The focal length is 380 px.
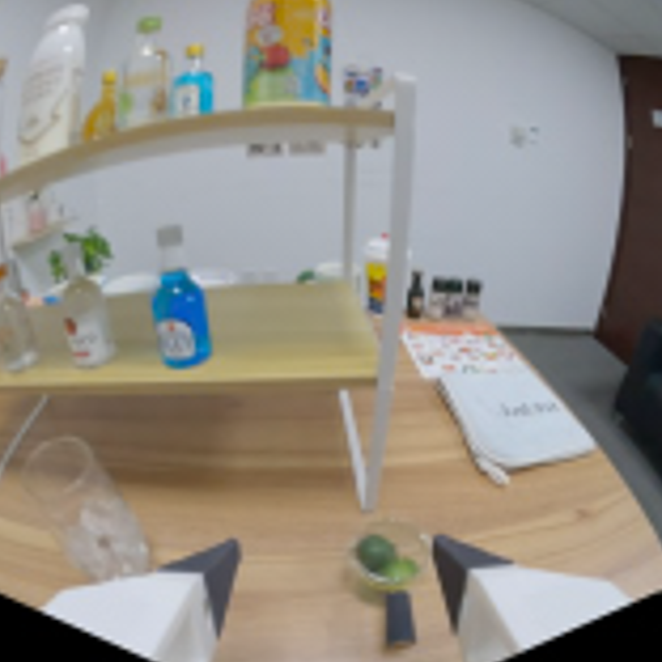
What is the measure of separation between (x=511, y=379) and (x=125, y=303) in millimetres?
531

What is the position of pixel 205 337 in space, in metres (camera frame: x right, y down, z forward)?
(-0.090, 0.003, 0.258)

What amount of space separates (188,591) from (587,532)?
393mm

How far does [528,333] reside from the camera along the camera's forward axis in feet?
7.941

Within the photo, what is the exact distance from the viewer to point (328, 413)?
461mm

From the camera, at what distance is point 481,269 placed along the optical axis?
220.9 cm

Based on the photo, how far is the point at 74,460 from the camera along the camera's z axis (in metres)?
0.215

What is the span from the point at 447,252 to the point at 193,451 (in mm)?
2051

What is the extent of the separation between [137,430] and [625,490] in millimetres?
628

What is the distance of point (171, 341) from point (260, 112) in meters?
0.161

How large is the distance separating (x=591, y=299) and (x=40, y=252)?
3517 millimetres

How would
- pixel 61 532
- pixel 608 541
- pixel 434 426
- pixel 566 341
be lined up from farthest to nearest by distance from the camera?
pixel 566 341
pixel 434 426
pixel 608 541
pixel 61 532

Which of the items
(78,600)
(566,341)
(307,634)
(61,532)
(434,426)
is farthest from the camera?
(566,341)

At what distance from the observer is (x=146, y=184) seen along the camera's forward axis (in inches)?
70.22

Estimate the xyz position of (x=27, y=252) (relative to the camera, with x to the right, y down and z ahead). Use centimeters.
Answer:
(-131.7, -38.9, 117.9)

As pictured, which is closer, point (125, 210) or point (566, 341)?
point (125, 210)

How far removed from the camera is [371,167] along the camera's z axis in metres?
1.885

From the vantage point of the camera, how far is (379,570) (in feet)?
0.744

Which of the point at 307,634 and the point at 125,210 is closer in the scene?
the point at 307,634

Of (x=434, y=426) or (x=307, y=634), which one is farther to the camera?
(x=434, y=426)

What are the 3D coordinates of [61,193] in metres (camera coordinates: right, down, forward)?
(-1.340, -0.740, 1.392)

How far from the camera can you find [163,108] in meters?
0.187

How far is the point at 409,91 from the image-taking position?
0.550 ft
